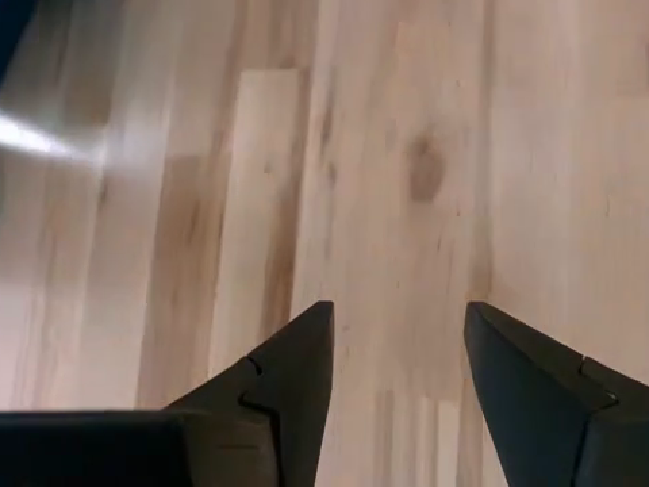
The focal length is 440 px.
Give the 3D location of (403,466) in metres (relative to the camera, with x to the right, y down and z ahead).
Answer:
(0.037, 0.104, 0.200)

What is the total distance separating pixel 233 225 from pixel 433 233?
4.31 inches

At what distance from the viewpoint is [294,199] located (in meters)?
0.24

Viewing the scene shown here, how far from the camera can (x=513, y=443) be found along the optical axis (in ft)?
0.26

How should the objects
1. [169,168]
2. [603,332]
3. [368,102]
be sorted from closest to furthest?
1. [603,332]
2. [368,102]
3. [169,168]

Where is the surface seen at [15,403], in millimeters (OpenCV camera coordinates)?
(-183, 96, 277)

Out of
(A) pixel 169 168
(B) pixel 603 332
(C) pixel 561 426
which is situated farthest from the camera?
(A) pixel 169 168

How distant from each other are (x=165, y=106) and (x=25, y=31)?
0.13 meters

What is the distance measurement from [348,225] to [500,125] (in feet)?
0.30

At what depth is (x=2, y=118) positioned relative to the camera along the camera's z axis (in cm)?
31.6

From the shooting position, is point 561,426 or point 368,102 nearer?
point 561,426

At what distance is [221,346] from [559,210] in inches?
7.23

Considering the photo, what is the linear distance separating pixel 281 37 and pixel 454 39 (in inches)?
3.89

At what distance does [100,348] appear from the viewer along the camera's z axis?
0.26m

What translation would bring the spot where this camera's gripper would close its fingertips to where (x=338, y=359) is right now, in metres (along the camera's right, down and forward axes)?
(-0.013, 0.037, 0.109)

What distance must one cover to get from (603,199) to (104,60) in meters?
0.30

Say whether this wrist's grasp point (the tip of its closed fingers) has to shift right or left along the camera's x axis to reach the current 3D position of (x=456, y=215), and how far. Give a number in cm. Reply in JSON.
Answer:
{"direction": "right", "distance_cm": 4.3}

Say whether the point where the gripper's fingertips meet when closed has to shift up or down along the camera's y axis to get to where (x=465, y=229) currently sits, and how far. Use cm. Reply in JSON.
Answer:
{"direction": "up", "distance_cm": 2.7}

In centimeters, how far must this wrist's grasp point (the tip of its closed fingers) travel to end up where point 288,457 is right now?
5.3

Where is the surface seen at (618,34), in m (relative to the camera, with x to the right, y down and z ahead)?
(0.139, -0.099, 0.194)

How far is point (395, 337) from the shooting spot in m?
0.21

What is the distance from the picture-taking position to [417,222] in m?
0.21

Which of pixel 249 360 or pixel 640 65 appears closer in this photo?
pixel 249 360

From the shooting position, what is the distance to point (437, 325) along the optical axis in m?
0.20

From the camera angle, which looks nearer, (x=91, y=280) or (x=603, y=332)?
(x=603, y=332)

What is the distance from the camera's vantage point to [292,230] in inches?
9.26

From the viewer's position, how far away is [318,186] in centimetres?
23.4
